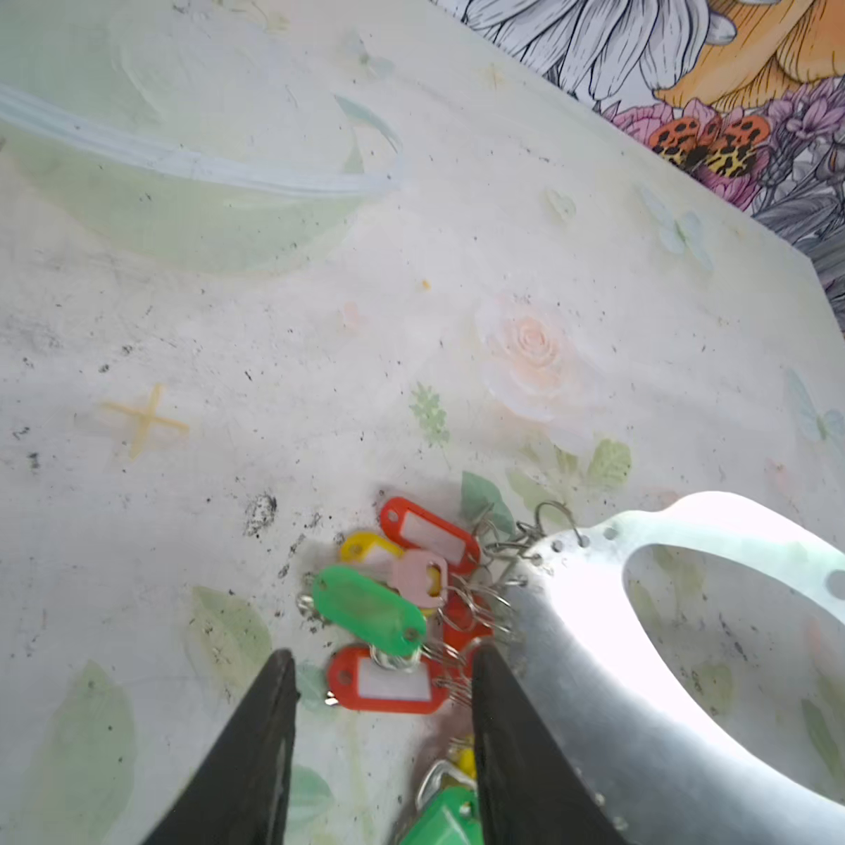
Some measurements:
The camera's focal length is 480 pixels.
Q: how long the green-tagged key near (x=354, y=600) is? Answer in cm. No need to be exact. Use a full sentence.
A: In real life, the green-tagged key near (x=354, y=600) is about 5 cm long.
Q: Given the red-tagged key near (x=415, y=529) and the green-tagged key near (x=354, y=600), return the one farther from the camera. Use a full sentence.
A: Of the red-tagged key near (x=415, y=529) and the green-tagged key near (x=354, y=600), the more distant from the viewpoint is the red-tagged key.
